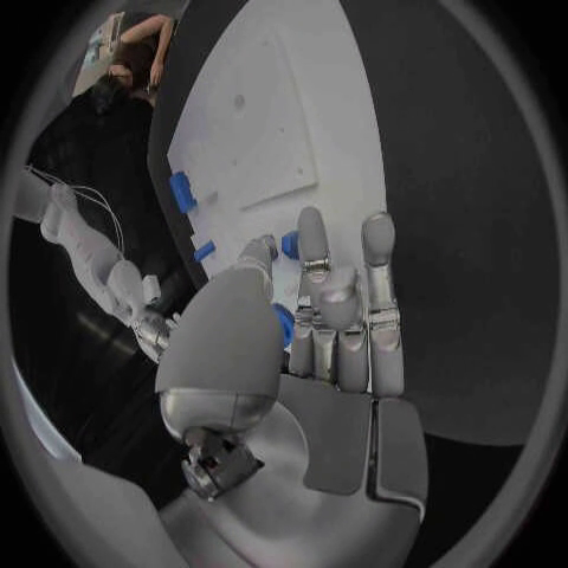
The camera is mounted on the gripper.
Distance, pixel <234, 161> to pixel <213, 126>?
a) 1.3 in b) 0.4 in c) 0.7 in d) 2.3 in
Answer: d
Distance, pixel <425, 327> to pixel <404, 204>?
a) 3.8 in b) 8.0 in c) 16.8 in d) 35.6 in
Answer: a
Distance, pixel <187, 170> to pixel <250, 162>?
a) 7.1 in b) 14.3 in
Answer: a
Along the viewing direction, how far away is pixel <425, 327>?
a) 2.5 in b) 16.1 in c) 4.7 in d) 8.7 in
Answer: c
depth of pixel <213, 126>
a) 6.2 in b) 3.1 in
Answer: a
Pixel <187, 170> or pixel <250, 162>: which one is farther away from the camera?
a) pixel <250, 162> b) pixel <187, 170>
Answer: b
